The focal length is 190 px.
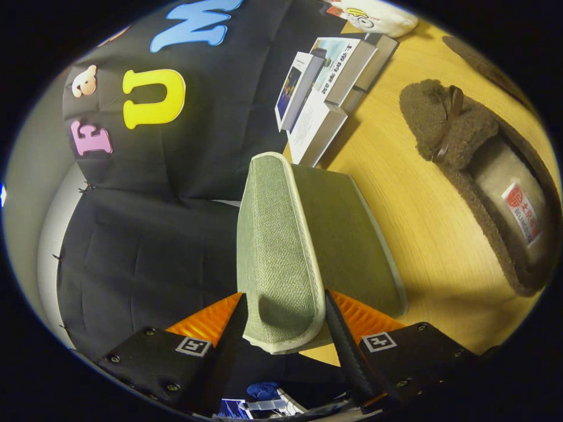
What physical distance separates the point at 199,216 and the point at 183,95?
2.371 ft

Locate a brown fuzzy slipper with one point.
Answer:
[484, 181]

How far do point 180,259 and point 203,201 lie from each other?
1.324 feet

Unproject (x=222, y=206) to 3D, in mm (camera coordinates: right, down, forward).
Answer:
(-339, -31, 1073)

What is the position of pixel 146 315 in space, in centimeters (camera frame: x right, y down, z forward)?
(-65.4, 56.1, 61.3)

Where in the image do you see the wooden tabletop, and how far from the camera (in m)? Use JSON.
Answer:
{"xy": [419, 223], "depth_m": 0.175}

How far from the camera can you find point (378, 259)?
19.6 centimetres

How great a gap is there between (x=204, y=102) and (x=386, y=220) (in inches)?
29.23

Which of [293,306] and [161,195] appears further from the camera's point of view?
[161,195]

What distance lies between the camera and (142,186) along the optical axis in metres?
0.939

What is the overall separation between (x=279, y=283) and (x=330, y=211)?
0.384 feet

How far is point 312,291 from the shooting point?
12.8cm

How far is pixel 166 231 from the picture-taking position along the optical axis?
2.940 ft

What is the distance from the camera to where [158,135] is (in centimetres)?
67.3

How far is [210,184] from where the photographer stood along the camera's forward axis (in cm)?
99.4

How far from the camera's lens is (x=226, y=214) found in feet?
3.464

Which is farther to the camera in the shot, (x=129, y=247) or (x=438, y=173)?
(x=129, y=247)

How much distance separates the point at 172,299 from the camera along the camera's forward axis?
0.719 metres

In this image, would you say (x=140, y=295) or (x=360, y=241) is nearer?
(x=360, y=241)
